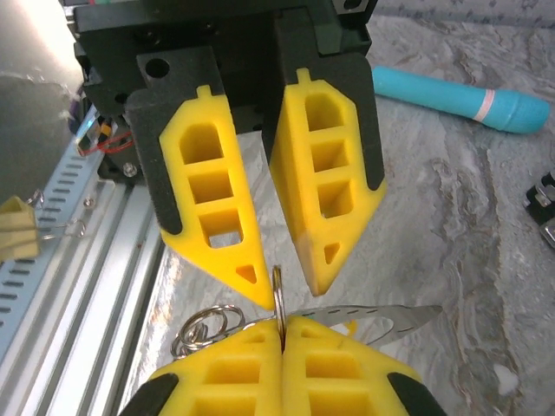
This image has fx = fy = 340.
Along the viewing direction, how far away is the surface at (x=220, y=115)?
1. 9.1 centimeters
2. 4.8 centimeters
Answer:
1
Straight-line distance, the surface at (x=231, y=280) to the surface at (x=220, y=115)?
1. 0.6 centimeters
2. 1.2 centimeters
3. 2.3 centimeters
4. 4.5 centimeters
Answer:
4
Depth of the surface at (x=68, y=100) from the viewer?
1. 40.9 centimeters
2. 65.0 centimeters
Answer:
1
